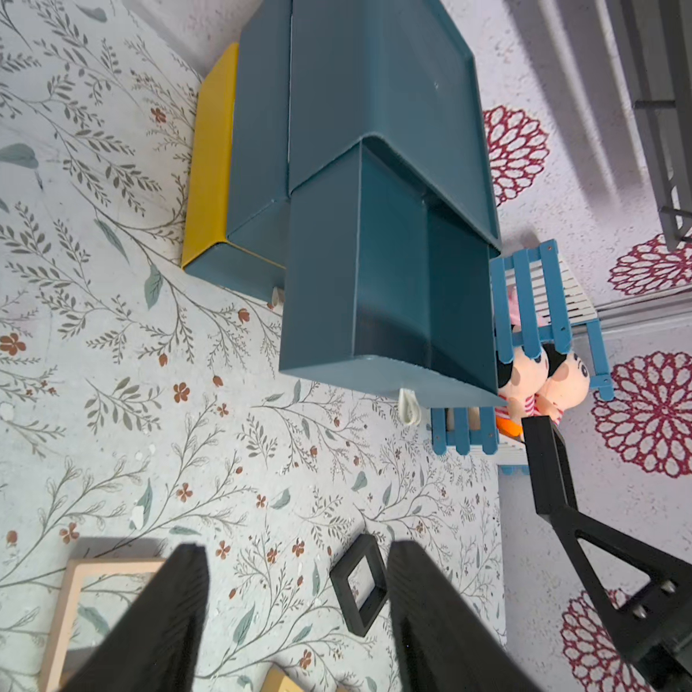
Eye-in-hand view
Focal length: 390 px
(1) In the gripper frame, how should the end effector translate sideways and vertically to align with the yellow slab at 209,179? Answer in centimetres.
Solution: Left 8.6cm / up 5.5cm
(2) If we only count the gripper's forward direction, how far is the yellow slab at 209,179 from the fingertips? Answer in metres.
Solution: 0.303m
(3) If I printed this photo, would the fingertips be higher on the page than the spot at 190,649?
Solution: Yes
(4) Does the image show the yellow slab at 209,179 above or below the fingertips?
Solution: Above
